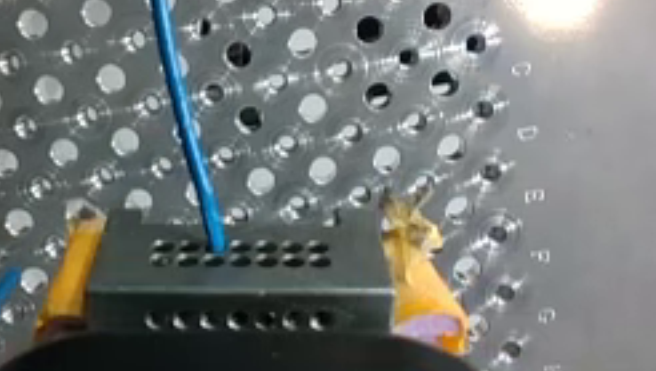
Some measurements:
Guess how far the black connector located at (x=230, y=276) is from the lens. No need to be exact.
Roughly 11 cm.
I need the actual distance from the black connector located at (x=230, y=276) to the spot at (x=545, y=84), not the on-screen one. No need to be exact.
Roughly 17 cm.
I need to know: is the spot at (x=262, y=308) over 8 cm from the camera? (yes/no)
Yes.
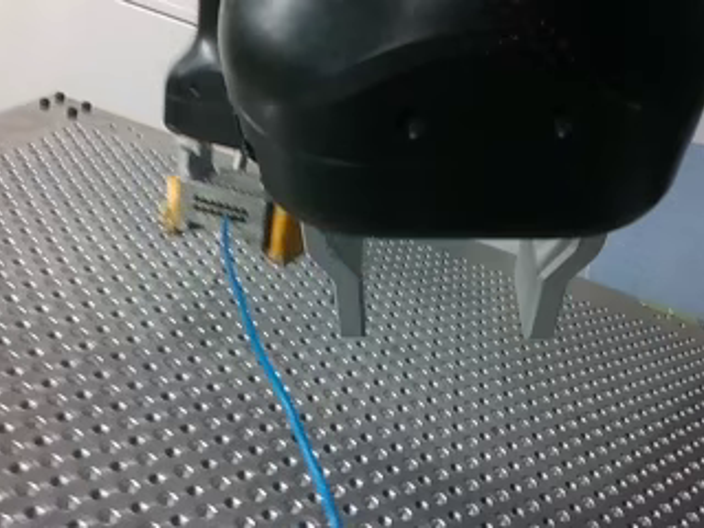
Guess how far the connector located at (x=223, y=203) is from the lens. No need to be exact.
Roughly 31 cm.
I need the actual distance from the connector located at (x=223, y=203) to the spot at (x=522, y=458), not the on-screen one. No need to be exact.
Roughly 27 cm.
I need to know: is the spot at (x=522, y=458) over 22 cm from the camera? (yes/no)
Yes.
